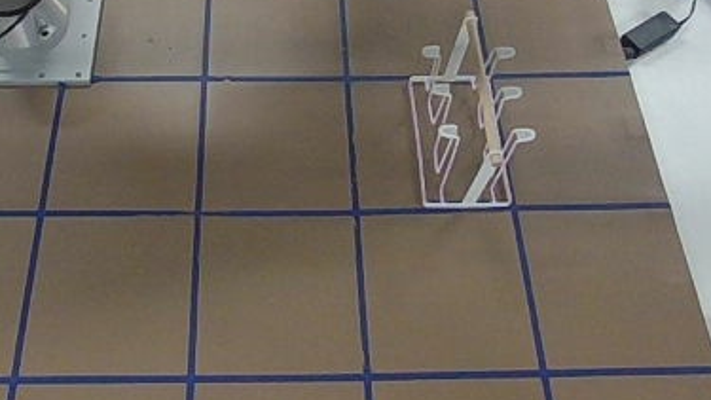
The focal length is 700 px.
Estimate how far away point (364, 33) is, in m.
1.224
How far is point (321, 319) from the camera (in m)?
0.982
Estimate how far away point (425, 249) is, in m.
1.030
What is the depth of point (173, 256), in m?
1.028
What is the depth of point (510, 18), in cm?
123.6
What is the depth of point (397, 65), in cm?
118.9
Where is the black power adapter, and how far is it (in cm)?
(664, 25), 129.8 cm
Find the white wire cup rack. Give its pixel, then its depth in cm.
(463, 148), 111.1 cm
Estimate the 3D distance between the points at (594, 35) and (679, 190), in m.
0.293
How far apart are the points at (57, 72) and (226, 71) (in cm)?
28.3
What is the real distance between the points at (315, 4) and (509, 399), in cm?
70.1
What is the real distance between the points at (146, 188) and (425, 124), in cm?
45.2
